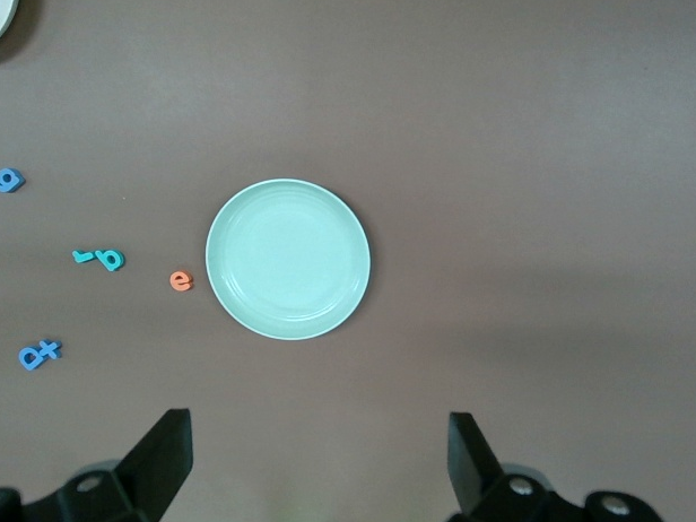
the pale green plate at (289, 260) depth estimate	54.3 centimetres.
Euclidean the spot at (539, 167)–the pale green plate at (289, 260)	31.5 centimetres.
the spot at (461, 243) z-depth	52.7 centimetres.
the spot at (606, 246) range from camera	51.5 centimetres.
range to the spot at (168, 299)	57.2 centimetres.
